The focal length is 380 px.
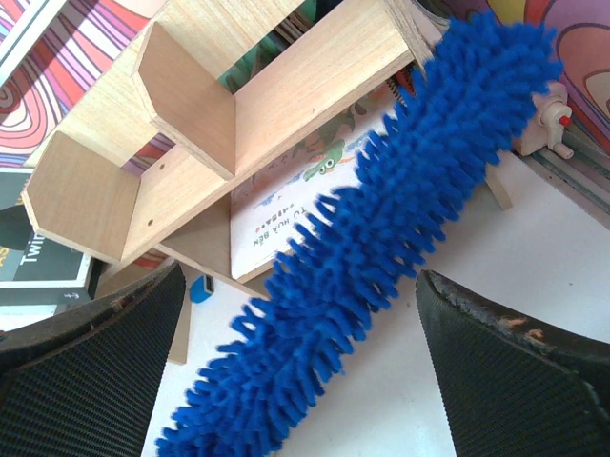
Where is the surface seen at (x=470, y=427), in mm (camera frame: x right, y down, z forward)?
(46, 54, 103)

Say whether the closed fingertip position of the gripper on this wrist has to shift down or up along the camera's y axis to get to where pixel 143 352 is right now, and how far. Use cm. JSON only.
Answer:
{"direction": "down", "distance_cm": 1.9}

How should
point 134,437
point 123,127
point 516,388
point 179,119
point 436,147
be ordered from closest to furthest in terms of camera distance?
point 516,388
point 134,437
point 436,147
point 179,119
point 123,127

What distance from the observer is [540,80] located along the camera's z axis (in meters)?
0.25

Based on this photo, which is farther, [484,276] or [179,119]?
[484,276]

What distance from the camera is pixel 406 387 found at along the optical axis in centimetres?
41.4

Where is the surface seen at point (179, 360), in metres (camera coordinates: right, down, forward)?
(-0.220, 0.227, 0.666)

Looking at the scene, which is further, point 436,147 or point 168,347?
point 436,147

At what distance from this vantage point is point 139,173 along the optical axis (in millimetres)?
522

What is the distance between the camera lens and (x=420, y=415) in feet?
1.28

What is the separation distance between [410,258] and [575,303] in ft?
0.67

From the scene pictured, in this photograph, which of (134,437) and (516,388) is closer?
(516,388)

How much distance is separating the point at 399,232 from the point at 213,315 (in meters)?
0.50

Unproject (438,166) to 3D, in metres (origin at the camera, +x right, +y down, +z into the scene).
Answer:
(0.092, -0.046, 0.258)

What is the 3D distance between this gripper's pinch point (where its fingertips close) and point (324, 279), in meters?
0.13

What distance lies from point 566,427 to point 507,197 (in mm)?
401

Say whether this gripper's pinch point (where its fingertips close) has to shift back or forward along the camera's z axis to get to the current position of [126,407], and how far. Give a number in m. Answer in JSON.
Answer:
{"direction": "back", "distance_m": 0.047}

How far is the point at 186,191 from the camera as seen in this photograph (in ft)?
1.33

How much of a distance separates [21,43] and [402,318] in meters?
0.69

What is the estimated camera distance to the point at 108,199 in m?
0.46

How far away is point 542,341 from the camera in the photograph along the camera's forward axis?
7.8 cm

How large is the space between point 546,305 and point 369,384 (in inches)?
8.17

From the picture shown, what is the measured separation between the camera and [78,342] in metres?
0.08

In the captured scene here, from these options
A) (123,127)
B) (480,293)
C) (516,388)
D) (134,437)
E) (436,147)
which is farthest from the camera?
(123,127)

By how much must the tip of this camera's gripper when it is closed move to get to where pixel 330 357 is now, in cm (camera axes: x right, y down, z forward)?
(2.0, 7.3, 12.2)

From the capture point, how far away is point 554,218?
1.307 feet

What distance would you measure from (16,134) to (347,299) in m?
0.76
